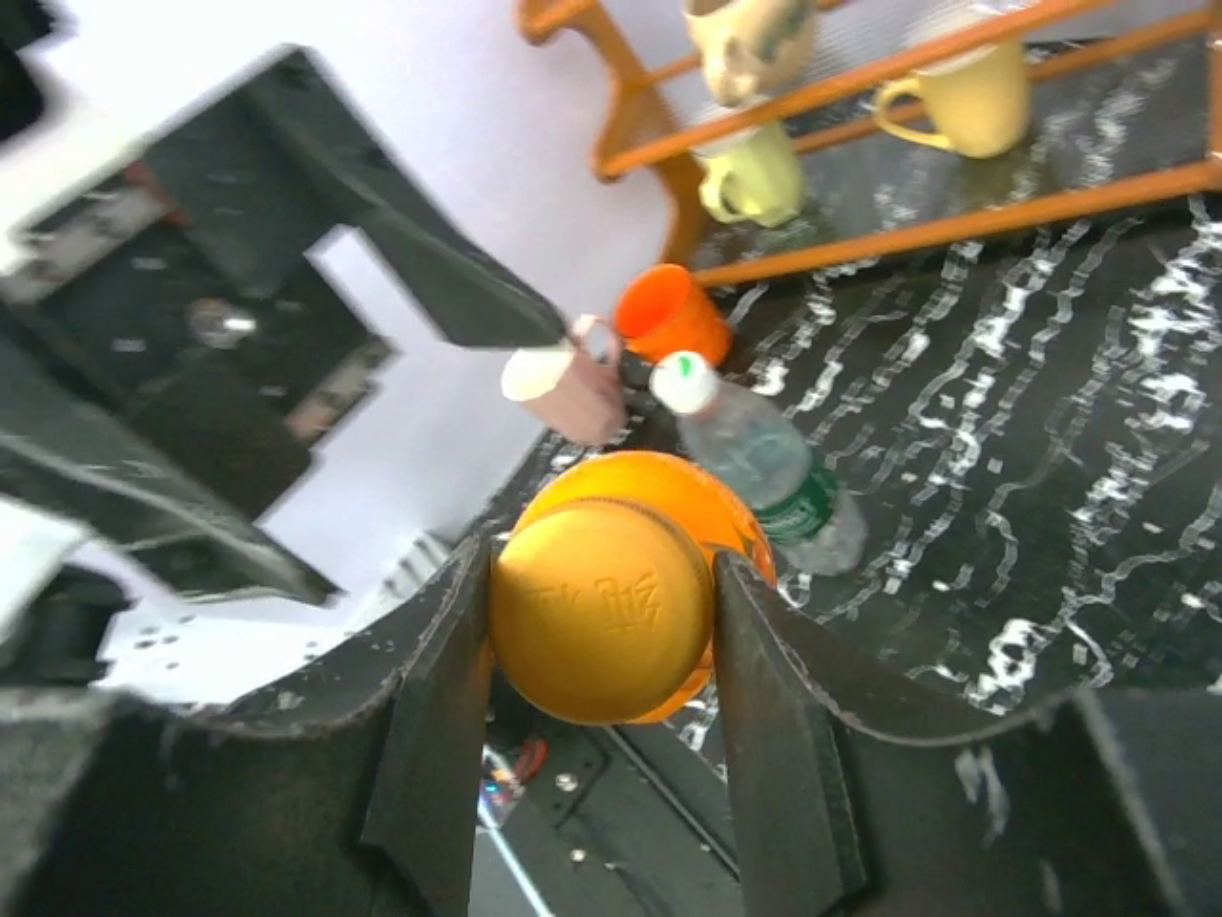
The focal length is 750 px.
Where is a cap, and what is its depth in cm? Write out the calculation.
Position in the image: (684, 381)
Endpoints: (663, 360), (706, 403)
Apparent span = sqrt((706 - 663)^2 + (403 - 360)^2) = 61 px
True span ≈ 3.5 cm
Depth = focal length * true span / apparent span = 750 * 3.5 / 61 = 43.0 cm
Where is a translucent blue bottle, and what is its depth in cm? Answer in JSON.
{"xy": [736, 434], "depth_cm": 43.5}
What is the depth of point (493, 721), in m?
0.63
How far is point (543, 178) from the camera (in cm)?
81.1
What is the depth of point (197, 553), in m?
0.21
